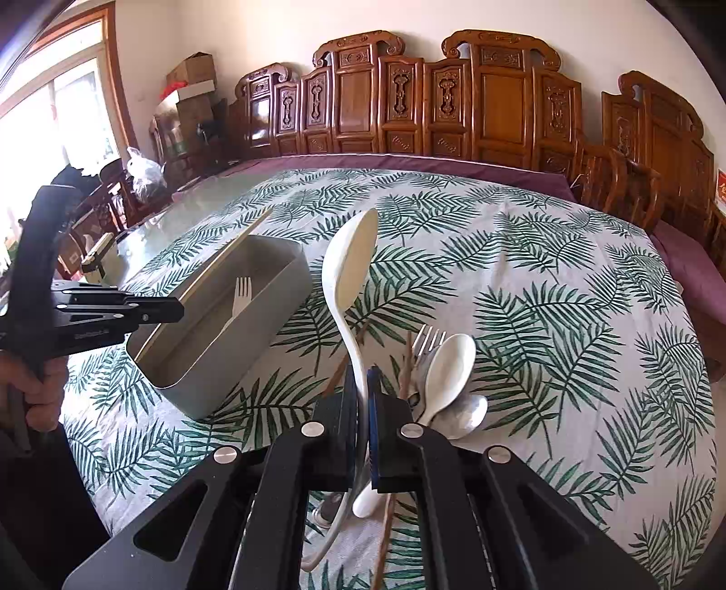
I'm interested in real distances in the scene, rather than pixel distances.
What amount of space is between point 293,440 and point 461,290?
0.251 meters

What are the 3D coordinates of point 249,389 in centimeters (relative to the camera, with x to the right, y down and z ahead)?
(-9.8, 7.3, 22.4)

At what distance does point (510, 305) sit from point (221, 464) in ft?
0.914

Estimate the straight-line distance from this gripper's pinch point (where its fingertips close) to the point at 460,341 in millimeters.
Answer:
107

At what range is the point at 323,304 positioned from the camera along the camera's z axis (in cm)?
29.2

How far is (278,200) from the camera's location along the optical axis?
544 millimetres

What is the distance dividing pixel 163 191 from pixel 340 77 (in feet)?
4.241

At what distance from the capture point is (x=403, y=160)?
101.4cm

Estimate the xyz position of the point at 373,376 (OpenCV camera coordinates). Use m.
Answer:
(0.005, 0.028, 0.110)

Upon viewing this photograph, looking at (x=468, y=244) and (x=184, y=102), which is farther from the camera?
(x=184, y=102)

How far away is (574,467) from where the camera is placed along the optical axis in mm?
134

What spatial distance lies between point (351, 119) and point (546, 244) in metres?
1.211

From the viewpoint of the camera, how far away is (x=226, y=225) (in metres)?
0.496

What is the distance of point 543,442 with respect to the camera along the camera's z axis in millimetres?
156

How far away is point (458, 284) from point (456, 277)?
0.013 meters

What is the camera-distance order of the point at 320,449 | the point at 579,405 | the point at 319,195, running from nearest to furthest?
the point at 320,449
the point at 579,405
the point at 319,195

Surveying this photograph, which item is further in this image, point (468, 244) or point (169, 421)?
point (468, 244)

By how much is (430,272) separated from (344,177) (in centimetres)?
40.3

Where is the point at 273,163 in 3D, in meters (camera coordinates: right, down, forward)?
(-0.469, -0.767, 1.311)

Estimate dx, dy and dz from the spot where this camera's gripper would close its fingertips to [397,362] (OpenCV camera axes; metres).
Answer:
(0.029, 0.010, 0.099)

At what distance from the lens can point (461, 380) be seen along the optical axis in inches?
7.47

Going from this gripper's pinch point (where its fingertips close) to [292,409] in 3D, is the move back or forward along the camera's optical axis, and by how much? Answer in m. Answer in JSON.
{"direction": "forward", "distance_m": 0.078}

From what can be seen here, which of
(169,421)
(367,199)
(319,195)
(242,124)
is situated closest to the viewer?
(169,421)

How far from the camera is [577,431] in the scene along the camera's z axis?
0.152 m

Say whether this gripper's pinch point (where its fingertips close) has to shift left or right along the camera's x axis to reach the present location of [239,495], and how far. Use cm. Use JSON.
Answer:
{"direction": "left", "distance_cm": 3.4}

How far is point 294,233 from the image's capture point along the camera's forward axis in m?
0.420

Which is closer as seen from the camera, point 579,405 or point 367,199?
point 579,405
